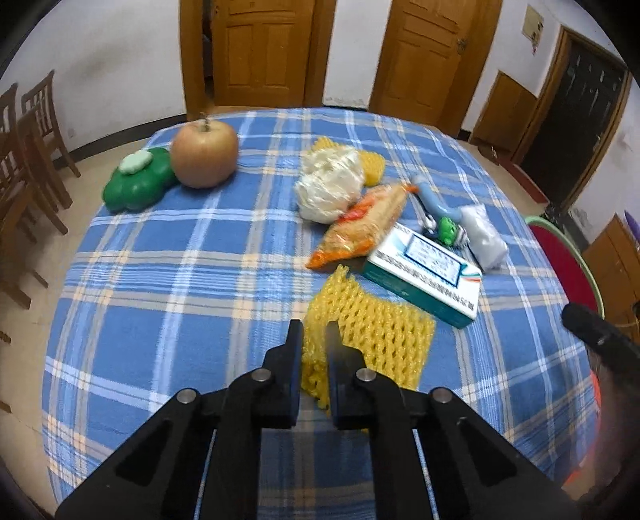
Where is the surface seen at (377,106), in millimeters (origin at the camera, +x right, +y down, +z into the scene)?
(468, -1227, 1582)

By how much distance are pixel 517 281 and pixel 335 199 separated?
0.203m

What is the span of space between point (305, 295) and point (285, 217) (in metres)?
0.072

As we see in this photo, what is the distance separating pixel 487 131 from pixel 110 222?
2788mm

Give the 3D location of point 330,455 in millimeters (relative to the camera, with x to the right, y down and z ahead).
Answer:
(7, 102, 103)

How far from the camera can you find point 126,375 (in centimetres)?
10.8

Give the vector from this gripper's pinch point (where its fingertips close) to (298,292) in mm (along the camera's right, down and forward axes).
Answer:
(-12, -17, 29)

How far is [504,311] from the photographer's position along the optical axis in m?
0.168

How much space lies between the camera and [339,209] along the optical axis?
0.572 ft

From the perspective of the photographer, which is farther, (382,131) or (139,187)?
(382,131)

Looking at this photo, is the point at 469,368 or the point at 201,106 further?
the point at 201,106

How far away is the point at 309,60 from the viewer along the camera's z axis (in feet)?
4.317

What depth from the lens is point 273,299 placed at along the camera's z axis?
15.5cm

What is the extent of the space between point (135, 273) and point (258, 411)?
6.11 inches

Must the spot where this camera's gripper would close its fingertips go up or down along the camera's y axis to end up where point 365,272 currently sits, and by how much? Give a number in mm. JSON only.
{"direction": "up", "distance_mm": 29}

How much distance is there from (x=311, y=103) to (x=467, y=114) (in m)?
1.448

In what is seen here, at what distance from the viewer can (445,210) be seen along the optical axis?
20.8 cm

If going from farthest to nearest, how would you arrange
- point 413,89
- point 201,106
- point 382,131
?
point 413,89
point 201,106
point 382,131

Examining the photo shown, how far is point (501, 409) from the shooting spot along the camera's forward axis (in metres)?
0.118

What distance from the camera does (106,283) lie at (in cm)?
14.2

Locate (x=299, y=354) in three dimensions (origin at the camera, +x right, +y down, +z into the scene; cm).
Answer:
(-0.7, 3.4, 9.1)

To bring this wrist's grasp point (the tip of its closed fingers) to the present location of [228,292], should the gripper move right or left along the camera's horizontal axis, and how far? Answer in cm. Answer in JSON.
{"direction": "left", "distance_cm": 5.8}

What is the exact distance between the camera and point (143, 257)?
0.160 metres

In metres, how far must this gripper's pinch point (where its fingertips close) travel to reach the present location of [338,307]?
0.017

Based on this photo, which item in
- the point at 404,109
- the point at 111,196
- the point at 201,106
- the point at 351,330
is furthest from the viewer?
the point at 404,109

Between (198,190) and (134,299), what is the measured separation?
121 millimetres

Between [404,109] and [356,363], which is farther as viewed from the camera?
[404,109]
